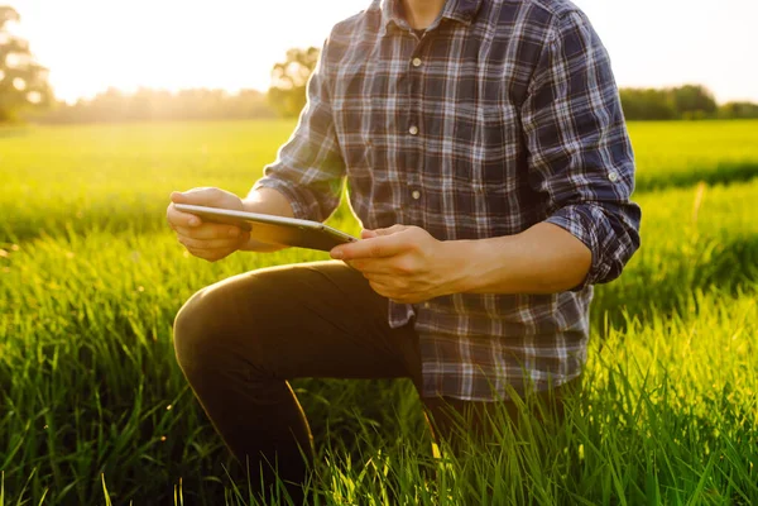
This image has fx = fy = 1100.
For this image, determine the depth of the shirt sleeve at pixel [583, 148]. Give it in m. Tell me briefly.

Somewhere near 1.48 m.

How far is the shirt cuff at pixel [588, 234] located from the spot at pixel [262, 289]? Give it in m. Tell me briefly.

About 0.50 m apart.

i need the depth for the spot at pixel [670, 428]
Give it in m. Tell me briefly.

The depth is 1.46 m.

Check if the dark trousers is closer to camera than the tablet.

No

closest to cam between the spot at pixel [80, 382] and the spot at pixel [384, 352]? Tell me briefly.

The spot at pixel [384, 352], I think.

Can you tell how far the spot at pixel [262, 289] is from the camera? Give it in m. Tell me briefly.

Roughly 1.64 m from the viewpoint.

What is the direct line distance between the dark trousers at pixel [296, 345] and the shirt sleeve at pixel [583, 148]? Give it in m. Tell me briefly.

Just about 0.51 m.

